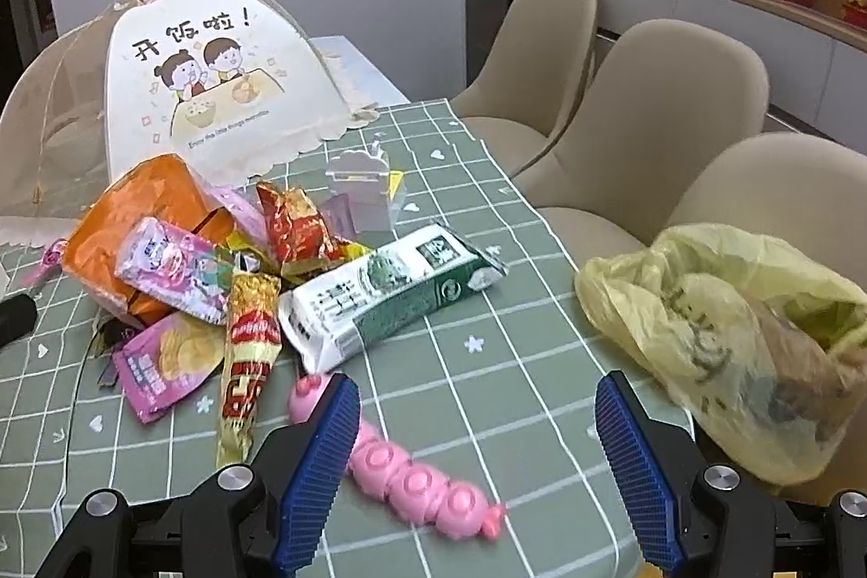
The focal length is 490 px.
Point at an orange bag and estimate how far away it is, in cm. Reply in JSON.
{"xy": [143, 207], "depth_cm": 33.0}
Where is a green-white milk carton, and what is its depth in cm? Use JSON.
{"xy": [389, 291], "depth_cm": 34.4}
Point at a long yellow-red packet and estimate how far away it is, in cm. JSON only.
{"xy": [248, 354], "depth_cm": 27.1}
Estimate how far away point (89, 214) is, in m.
0.29
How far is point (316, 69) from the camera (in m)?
0.61
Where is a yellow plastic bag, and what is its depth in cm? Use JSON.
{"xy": [735, 338], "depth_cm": 27.2}
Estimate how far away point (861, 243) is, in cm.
35.7
